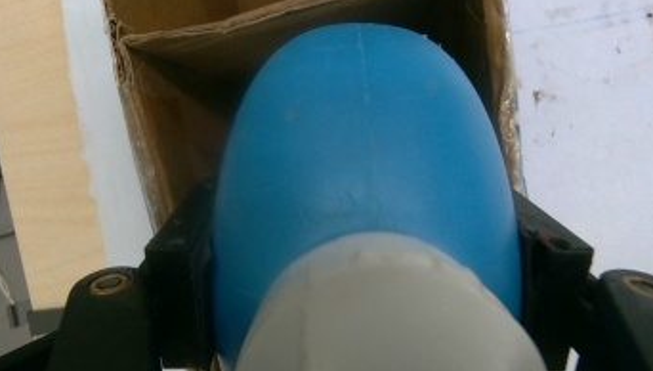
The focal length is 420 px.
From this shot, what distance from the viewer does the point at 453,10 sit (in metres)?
0.122

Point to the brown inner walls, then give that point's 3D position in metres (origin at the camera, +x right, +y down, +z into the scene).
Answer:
(180, 98), at (-0.050, -0.030, 0.139)

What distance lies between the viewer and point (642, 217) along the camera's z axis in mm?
262

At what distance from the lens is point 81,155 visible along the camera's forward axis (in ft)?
0.988

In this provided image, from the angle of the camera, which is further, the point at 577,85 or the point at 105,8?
the point at 577,85

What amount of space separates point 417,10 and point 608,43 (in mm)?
184

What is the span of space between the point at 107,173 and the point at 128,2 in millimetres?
203

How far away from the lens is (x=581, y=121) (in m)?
0.258

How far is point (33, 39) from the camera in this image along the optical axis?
11.66 inches

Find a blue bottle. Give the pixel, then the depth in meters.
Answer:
(371, 155), 0.072 meters

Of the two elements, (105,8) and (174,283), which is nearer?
(174,283)

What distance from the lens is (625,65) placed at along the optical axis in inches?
9.96

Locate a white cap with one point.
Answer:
[380, 327]

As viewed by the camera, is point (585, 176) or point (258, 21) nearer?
point (258, 21)

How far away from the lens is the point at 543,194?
10.42 inches

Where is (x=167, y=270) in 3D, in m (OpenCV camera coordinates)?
(-0.028, 0.015, 0.071)

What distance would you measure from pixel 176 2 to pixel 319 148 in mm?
118

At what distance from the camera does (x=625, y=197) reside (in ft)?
0.858

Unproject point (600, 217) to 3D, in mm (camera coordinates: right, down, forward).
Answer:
(170, 19, 264)
